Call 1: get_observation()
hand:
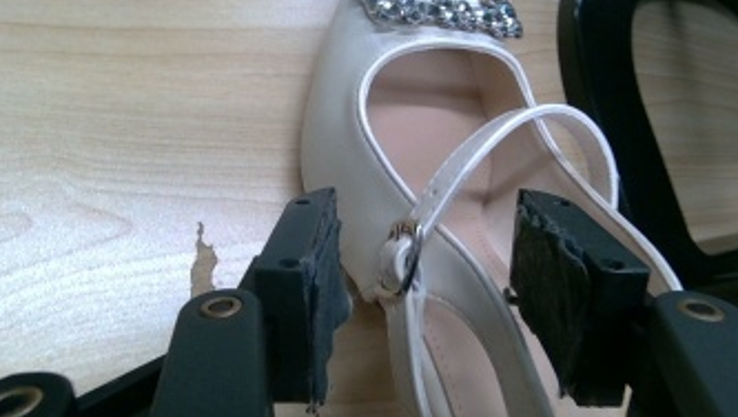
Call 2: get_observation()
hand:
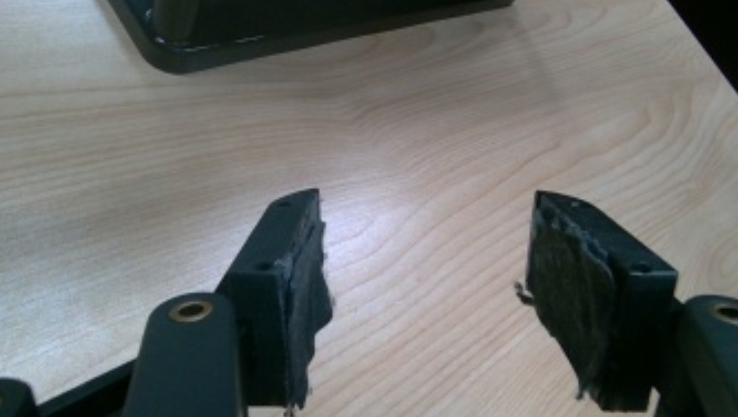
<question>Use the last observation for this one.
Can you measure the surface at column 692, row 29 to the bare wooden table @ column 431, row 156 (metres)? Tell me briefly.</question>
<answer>Estimated: 0.485 m.</answer>
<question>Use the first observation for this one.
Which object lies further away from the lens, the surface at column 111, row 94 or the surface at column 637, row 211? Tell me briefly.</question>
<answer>The surface at column 637, row 211, I'd say.</answer>
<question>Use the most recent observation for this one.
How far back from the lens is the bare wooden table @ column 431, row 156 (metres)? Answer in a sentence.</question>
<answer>Its depth is about 0.241 m.</answer>
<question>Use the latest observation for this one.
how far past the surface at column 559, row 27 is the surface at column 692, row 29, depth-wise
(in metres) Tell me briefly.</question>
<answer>0.171 m, approximately.</answer>
